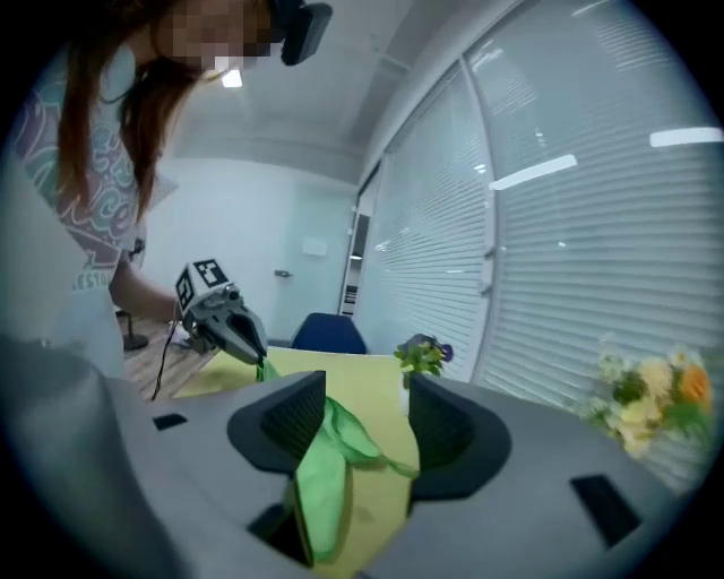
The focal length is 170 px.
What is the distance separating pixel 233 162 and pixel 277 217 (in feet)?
3.73

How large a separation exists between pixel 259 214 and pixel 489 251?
2.39 metres

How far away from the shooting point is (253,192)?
1.81 m

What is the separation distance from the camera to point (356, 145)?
2.16 m

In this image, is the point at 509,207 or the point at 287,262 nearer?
the point at 509,207

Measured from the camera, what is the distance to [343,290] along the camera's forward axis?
223.5 centimetres

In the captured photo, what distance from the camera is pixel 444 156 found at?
579 mm

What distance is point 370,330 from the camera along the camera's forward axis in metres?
1.05

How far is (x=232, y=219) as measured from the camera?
5.785ft

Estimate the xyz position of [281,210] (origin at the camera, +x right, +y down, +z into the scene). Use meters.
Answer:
(-1.083, -1.003, 1.937)

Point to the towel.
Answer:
[324, 475]

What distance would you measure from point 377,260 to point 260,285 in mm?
1607

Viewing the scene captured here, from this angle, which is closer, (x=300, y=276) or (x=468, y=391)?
(x=468, y=391)

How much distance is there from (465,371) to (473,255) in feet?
1.03

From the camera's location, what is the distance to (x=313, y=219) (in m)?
2.07

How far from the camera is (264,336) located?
0.26 m

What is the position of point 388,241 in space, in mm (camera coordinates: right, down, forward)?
(137, -290, 1006)

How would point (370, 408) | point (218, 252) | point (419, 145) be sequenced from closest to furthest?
point (370, 408), point (419, 145), point (218, 252)
